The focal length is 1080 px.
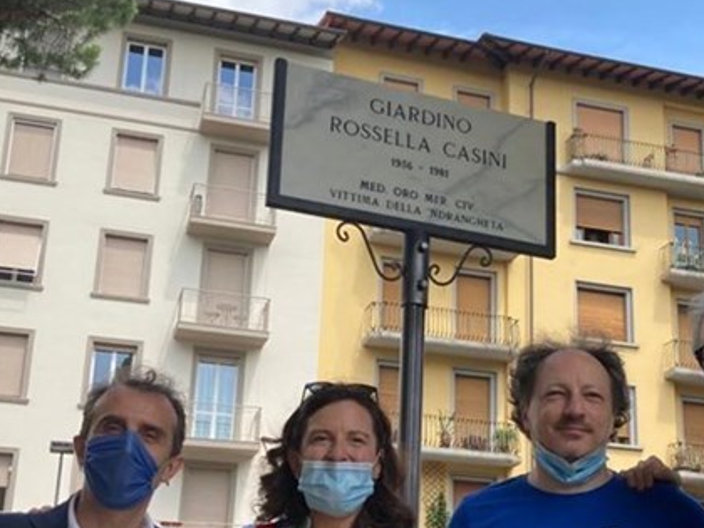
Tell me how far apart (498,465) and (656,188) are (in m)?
9.37

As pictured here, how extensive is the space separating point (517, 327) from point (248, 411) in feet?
23.6

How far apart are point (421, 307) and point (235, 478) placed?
21.6 meters

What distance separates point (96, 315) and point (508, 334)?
10.2 m

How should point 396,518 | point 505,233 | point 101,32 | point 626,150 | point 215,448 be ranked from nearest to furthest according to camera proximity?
point 396,518, point 505,233, point 101,32, point 215,448, point 626,150

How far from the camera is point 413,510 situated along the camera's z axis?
118 inches

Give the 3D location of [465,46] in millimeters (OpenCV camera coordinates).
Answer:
(3065, -5846, 29154)

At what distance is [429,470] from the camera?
25950 millimetres

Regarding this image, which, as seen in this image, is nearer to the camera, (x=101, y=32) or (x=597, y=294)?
(x=101, y=32)

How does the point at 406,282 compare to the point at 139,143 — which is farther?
the point at 139,143

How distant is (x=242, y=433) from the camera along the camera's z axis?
84.1 ft

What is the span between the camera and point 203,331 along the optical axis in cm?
2596

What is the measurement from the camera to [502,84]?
30000 mm

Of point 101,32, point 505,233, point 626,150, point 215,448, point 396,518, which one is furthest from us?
point 626,150

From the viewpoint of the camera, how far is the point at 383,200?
4.55 metres

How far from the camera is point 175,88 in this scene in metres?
28.5

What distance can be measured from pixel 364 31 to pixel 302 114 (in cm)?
2492

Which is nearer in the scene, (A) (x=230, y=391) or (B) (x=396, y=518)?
(B) (x=396, y=518)

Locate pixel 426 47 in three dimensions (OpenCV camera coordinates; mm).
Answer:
(2044, -5833, 29411)

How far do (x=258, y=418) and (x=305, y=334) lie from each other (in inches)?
94.8

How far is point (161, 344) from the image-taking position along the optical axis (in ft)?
86.0

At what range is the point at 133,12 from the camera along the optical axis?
13.7 metres

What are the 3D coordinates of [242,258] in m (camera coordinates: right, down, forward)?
(-2.73, -0.11, 27.42)
